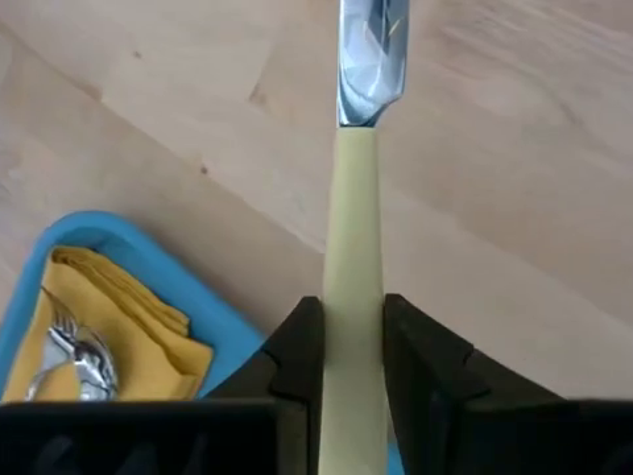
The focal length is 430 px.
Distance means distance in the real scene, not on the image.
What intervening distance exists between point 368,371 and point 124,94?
0.231 metres

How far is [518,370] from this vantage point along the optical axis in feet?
0.595

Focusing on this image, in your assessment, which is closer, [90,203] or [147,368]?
[147,368]

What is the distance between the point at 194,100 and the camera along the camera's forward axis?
0.768 ft

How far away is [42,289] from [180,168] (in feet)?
0.377

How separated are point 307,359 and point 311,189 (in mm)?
147

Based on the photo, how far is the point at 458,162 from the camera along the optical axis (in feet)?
0.609

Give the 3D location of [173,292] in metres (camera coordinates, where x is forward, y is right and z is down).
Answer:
(0.244, -0.083, 0.032)

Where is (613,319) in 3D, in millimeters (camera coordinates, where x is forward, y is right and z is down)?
(168, 116, 32)

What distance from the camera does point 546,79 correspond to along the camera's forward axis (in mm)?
172

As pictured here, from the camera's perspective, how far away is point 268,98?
21.7cm

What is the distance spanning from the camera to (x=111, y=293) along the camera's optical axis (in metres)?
0.245

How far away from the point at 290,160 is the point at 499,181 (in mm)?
97

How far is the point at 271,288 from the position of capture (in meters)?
0.223

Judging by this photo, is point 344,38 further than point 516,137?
No

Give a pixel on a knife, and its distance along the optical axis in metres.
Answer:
(354, 198), 0.103 metres

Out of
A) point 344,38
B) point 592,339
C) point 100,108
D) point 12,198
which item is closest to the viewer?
point 344,38

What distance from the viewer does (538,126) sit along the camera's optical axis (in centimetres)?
17.4
